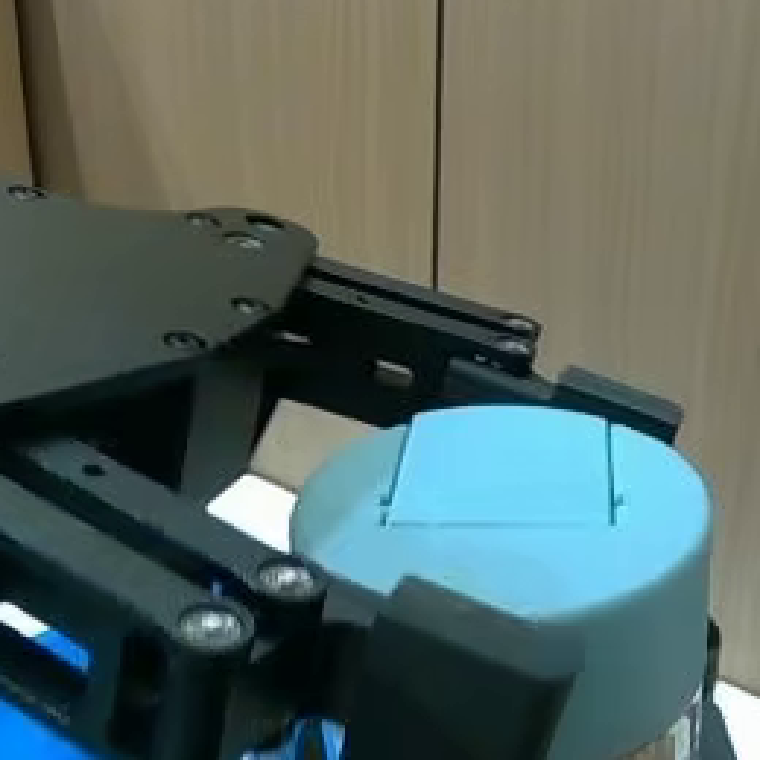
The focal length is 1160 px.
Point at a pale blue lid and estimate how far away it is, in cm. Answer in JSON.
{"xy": [565, 521], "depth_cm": 11.5}
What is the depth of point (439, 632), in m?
0.10
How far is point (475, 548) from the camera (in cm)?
11.0
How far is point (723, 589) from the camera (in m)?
0.62
